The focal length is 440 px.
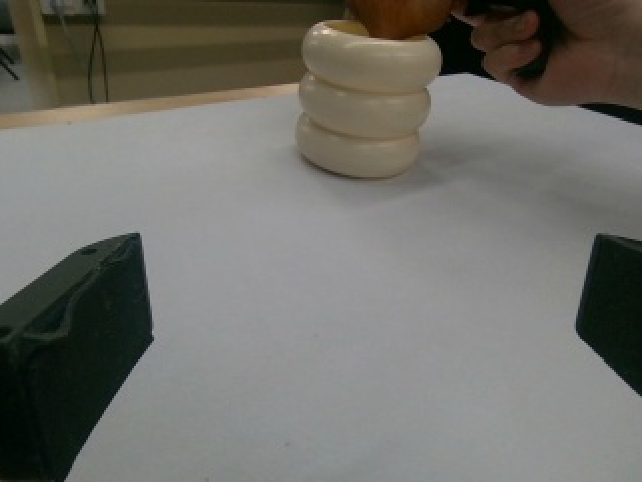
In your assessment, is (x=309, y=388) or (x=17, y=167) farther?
(x=17, y=167)

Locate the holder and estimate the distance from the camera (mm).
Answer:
[364,103], 303 mm

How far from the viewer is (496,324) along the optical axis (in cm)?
21.6

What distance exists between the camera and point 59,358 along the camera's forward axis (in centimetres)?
6.1

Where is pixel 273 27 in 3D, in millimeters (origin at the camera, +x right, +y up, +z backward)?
(-171, 770, -1565)

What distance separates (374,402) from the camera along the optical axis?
172 mm

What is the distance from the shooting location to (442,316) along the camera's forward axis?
21.8 cm

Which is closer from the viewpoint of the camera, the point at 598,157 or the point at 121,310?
the point at 121,310

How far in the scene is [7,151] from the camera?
0.315 meters

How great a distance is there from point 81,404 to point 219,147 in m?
0.316

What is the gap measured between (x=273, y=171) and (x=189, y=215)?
0.287 feet

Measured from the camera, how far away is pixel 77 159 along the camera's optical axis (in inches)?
12.42

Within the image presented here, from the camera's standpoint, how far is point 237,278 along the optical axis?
0.225m

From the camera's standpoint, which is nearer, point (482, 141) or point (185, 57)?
point (482, 141)

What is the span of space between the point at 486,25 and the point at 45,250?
32.8 centimetres

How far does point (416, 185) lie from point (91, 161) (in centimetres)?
24.4

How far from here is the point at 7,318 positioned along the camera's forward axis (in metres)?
0.060

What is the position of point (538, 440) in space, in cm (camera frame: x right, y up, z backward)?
(8.3, -7.6, -16.5)
